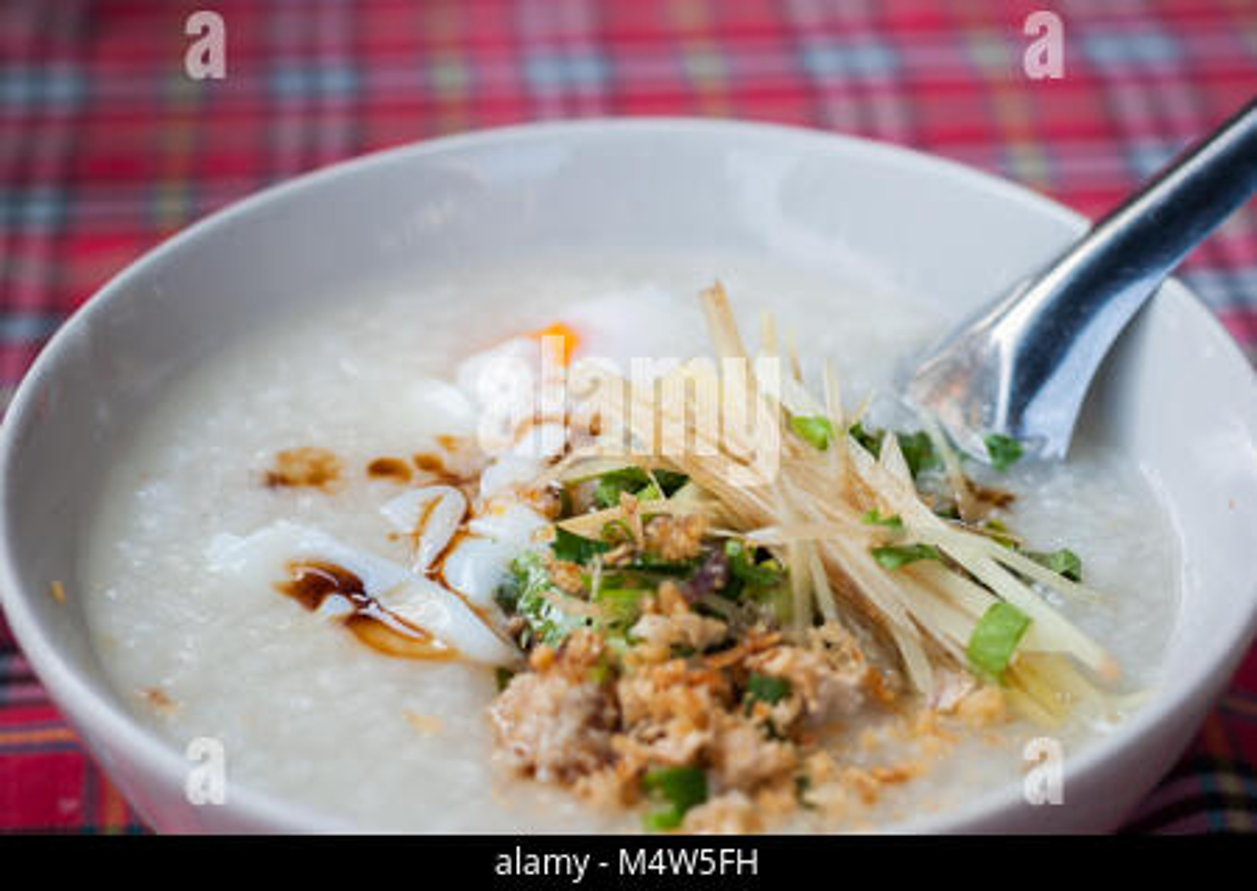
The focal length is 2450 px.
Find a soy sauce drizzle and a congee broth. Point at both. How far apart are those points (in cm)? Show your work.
Soy sauce drizzle: pixel (361, 610), depth: about 30.3 cm
Congee broth: pixel (615, 560), depth: about 29.1 cm
Gap across the image: about 3.2 cm
Depth gap = 30.3 - 29.1 = 1.2 cm
Straight-line distance = sqrt(gap across the image^2 + depth gap^2) = sqrt(3.2^2 + 1.2^2) = 3.4 cm
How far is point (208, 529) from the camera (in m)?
0.318
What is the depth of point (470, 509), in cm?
31.8
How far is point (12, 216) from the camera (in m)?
0.438
